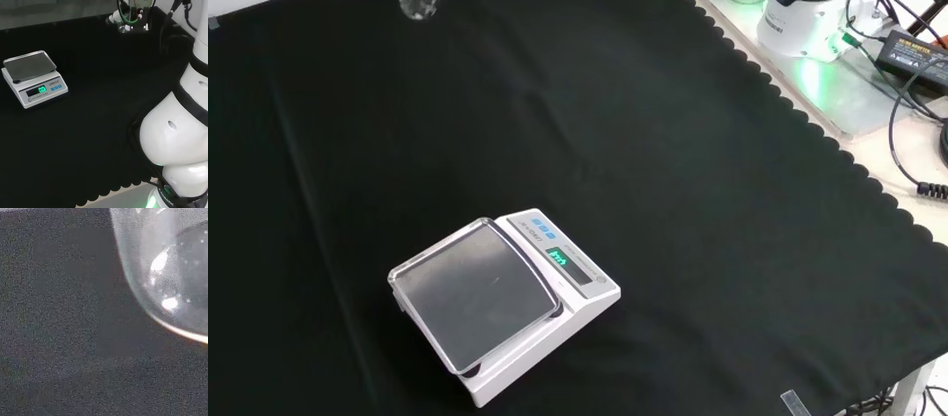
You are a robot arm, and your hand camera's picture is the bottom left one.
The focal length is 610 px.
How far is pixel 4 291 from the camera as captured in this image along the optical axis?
58.2 cm

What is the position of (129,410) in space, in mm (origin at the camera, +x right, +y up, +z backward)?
(18, -69, -435)

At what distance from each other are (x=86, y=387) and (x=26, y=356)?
6.6 centimetres

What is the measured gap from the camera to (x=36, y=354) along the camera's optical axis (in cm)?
49.9

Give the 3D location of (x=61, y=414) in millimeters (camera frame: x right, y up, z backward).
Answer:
(-29, -71, -440)

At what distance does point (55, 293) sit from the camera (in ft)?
1.875

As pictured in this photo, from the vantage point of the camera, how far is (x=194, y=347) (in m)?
0.488

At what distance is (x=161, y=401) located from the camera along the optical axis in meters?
0.440

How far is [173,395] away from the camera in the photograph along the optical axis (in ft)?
1.455

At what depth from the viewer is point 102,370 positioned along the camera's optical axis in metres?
0.474

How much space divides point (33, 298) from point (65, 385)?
0.427 ft

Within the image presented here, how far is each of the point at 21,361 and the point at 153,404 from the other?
11.7 cm

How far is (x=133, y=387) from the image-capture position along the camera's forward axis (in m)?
0.455

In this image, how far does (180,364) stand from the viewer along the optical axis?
471 millimetres

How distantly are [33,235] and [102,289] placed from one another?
5.53 inches

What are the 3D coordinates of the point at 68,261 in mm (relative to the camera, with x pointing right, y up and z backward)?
(-35, 51, -619)

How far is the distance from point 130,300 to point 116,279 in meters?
0.039
